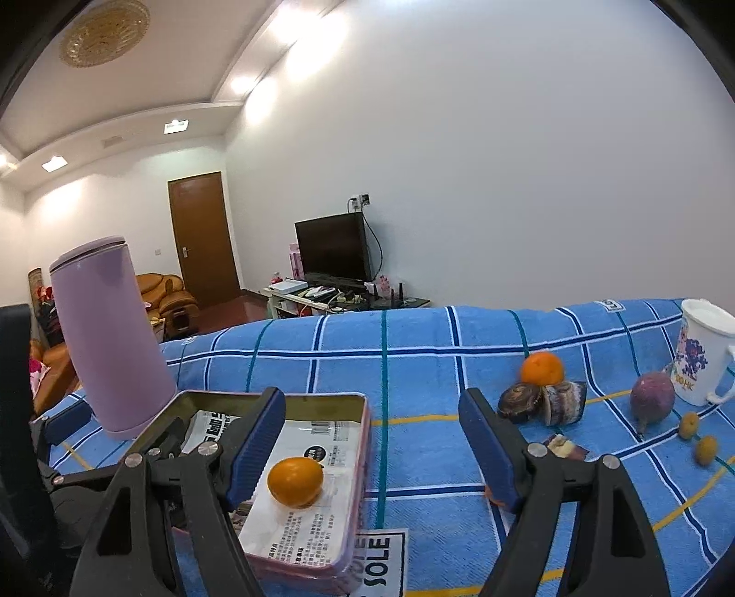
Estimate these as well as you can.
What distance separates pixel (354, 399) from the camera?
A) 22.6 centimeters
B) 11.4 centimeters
A

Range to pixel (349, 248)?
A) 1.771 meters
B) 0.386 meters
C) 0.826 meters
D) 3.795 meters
A

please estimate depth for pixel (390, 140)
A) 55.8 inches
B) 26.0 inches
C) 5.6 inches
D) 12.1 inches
A

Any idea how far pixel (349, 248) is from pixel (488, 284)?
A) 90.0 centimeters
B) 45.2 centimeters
A

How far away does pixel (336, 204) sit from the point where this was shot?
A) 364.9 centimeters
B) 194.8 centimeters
B

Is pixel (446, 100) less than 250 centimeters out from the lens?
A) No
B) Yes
B

